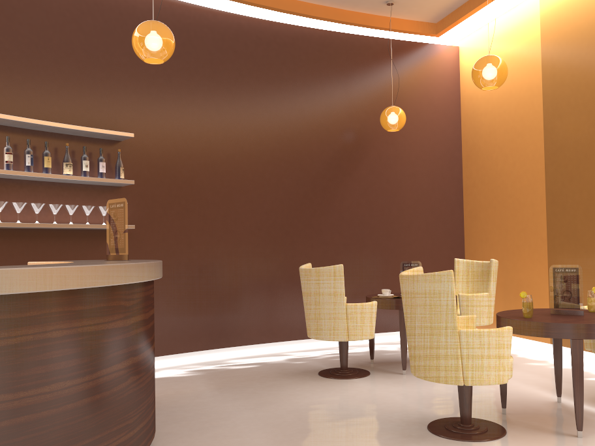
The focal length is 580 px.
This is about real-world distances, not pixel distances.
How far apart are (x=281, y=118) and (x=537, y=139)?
112 inches

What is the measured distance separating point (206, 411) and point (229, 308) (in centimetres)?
220

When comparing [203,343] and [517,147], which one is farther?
[517,147]

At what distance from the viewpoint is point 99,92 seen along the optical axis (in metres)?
5.55

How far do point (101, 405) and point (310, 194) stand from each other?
4469 mm

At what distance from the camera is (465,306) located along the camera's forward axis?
574 cm

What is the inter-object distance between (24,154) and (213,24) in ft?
8.40

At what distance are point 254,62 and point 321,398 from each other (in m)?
3.89

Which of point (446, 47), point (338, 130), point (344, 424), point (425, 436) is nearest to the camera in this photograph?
point (425, 436)

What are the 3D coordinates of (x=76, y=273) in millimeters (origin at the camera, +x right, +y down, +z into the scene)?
(-946, 217, 2483)

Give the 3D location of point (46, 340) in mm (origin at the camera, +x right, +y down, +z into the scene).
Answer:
(-1040, 486, 2400)

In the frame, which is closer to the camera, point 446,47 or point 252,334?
point 252,334

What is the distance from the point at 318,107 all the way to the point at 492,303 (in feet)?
9.84

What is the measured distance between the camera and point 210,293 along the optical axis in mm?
6178

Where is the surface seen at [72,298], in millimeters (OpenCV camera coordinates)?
(-980, 328, 2519)

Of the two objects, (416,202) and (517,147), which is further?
(416,202)

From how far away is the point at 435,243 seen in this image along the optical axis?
24.4ft

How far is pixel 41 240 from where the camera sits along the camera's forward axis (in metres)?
5.09

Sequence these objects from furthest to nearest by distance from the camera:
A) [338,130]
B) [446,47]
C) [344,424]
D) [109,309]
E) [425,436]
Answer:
1. [446,47]
2. [338,130]
3. [344,424]
4. [425,436]
5. [109,309]

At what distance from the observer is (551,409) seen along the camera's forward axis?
400 cm

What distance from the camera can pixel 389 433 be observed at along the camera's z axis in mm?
3551

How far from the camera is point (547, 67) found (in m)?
6.13

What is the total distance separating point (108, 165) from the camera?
18.3 feet
